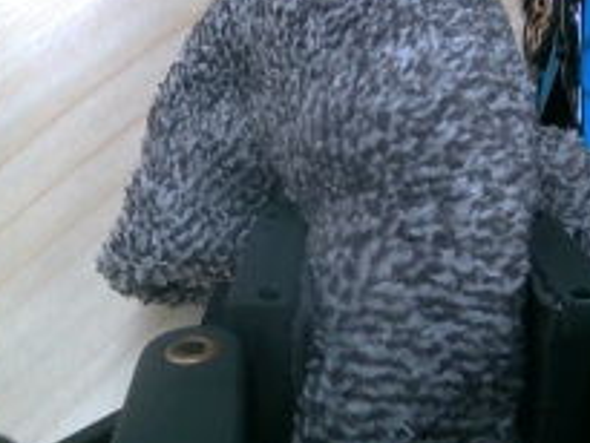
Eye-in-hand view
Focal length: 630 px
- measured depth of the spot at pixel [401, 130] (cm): 6.8
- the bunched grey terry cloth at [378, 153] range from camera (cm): 6.8
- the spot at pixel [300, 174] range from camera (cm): 7.8
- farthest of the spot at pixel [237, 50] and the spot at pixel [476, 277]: spot at pixel [237, 50]
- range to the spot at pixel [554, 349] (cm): 6.2
